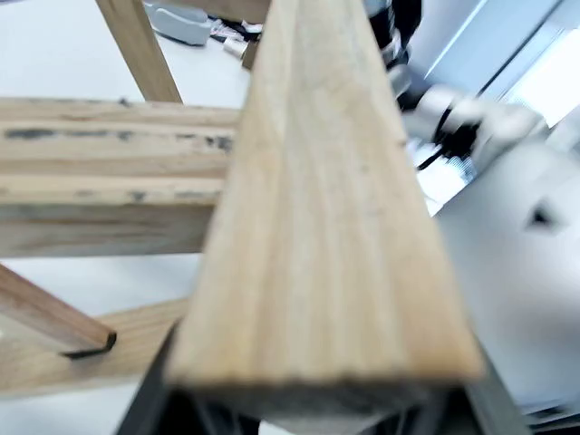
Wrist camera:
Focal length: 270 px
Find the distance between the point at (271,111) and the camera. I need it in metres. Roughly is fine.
0.06 metres
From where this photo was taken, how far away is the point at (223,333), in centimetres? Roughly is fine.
4 centimetres
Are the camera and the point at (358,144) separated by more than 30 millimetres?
yes
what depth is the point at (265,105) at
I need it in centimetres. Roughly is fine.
6 centimetres
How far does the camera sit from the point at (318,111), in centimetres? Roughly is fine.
7 centimetres
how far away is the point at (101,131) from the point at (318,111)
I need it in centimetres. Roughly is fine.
5 centimetres
